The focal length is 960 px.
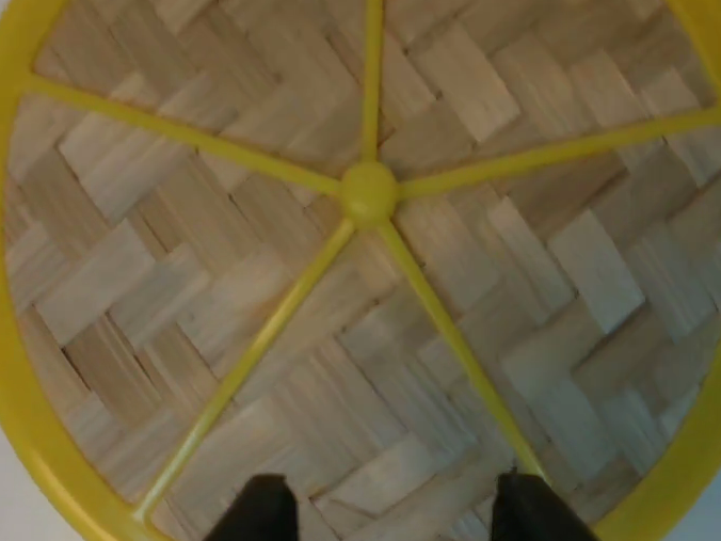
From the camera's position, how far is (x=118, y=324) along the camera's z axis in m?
0.25

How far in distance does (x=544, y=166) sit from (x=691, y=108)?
0.152 feet

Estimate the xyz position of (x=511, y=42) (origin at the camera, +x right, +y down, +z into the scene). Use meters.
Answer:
(0.040, -0.060, 0.254)

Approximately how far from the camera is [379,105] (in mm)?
247

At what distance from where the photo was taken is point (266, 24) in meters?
0.26

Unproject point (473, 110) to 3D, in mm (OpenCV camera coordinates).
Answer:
(29, -41, 248)

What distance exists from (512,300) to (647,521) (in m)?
0.07

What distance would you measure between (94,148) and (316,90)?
0.198 ft

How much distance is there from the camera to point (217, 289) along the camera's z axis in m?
0.24

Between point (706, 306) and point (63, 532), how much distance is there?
0.18 metres

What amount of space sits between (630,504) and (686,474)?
0.68 inches

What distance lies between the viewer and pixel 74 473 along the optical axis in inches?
9.82

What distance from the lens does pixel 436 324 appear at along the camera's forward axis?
24.1cm

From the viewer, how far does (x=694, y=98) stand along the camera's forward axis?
260mm

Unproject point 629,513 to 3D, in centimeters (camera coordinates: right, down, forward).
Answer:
(7.0, 6.3, 24.6)

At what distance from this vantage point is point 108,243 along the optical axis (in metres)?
0.25

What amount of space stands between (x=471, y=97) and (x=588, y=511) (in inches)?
4.37

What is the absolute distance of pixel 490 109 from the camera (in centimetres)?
24.9
